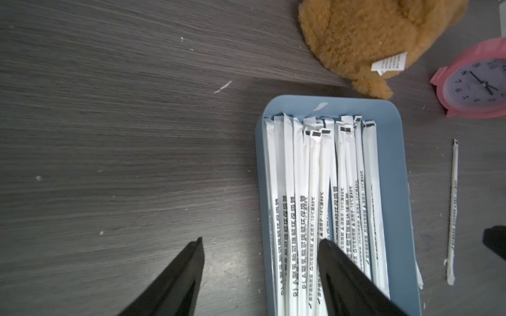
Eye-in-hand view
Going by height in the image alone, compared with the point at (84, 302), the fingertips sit higher.
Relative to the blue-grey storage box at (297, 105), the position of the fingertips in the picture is lower.
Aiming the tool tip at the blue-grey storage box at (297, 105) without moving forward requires 43 mm to the right and 46 mm up.
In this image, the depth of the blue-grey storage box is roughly 184 mm.
